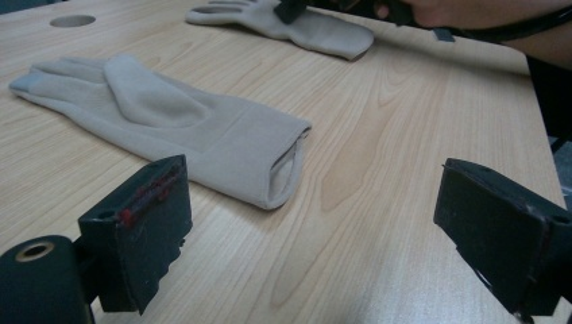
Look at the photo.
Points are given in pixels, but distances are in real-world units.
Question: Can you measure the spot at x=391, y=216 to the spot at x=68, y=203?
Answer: Approximately 17.8 centimetres

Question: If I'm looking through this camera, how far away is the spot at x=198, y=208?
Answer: Approximately 16.0 centimetres

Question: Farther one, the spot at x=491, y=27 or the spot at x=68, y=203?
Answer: The spot at x=491, y=27

